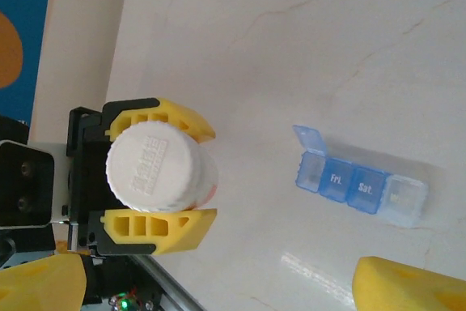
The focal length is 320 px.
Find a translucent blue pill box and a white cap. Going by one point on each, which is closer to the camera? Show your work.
Translucent blue pill box: pixel (371, 190), depth ≈ 27.9 cm
White cap: pixel (154, 160), depth ≈ 14.1 cm
Compare the depths: 14.1 < 27.9
Answer: white cap
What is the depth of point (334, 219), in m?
0.32
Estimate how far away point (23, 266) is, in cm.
8.1
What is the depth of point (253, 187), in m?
0.40
